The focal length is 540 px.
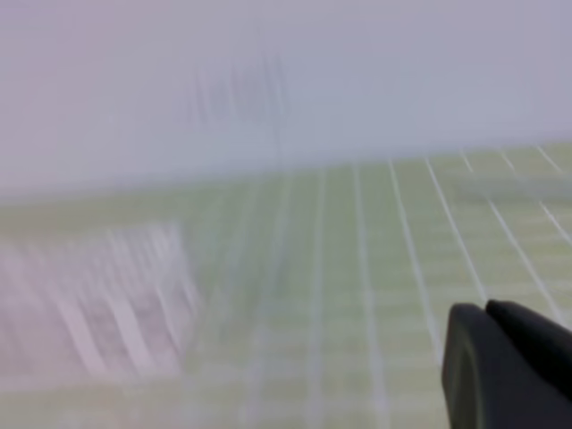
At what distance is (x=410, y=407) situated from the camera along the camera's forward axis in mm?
357

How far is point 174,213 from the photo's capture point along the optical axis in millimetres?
720

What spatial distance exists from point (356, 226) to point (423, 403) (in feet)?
0.881

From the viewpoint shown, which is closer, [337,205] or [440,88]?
[337,205]

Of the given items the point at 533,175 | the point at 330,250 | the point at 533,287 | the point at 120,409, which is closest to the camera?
the point at 120,409

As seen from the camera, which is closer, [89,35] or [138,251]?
[138,251]

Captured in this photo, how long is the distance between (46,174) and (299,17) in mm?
458

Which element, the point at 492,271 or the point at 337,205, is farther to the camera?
the point at 337,205

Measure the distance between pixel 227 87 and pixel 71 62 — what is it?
0.729 ft

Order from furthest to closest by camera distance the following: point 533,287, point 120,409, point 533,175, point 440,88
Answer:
point 440,88 > point 533,175 > point 533,287 > point 120,409

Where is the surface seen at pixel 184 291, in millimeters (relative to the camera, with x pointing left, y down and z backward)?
(82, 56, -488)

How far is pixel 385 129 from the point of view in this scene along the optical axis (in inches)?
30.43

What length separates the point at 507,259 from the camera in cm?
49.3

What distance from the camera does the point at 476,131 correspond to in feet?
2.491

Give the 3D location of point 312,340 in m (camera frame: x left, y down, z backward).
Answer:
(-0.029, 0.088, -0.435)

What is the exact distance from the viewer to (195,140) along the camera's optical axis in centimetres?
81.2

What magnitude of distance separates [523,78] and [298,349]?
518mm

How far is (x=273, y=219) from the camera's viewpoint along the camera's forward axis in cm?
65.2

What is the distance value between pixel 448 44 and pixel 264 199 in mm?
314

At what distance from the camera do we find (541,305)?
1.407 feet

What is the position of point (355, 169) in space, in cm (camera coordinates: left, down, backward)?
(-11.1, -8.5, -76.1)

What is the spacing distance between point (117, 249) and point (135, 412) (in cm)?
15.1

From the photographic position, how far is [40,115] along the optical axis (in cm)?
81.5
